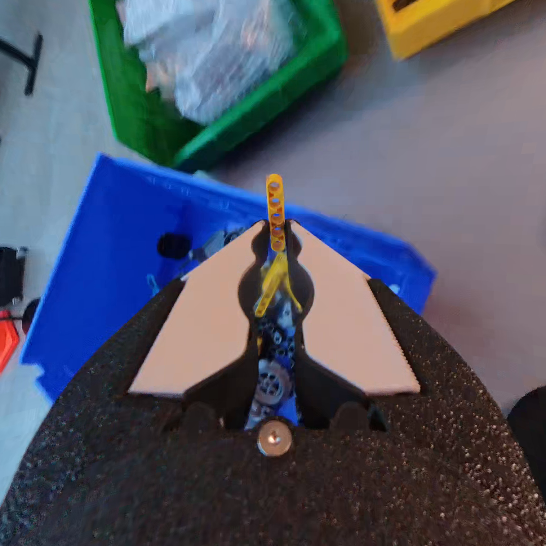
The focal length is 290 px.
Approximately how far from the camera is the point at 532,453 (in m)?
0.17

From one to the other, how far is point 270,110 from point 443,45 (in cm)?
15.4

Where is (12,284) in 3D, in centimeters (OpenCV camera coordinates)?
(-165.9, 5.8, 193.0)

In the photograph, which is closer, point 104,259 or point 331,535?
point 331,535

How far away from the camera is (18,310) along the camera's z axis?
6.432 ft

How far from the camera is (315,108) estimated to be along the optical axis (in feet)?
0.92

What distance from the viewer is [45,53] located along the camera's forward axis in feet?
7.64

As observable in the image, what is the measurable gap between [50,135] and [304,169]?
258.5 centimetres

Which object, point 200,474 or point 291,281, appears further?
point 291,281

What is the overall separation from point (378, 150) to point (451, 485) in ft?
0.82

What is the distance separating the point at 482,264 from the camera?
0.20 meters

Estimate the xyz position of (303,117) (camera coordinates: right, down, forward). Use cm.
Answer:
(3.2, -16.0, 28.4)

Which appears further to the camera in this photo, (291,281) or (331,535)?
(291,281)

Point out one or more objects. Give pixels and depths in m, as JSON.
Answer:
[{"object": "blue bin", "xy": [117, 245], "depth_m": 0.307}, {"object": "thin yellow beam", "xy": [275, 204], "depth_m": 0.136}]

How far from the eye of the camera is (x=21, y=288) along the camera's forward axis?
6.457 feet

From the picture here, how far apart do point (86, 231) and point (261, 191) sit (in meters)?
0.17

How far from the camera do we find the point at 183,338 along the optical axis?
78 mm

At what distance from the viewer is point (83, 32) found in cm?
205.5
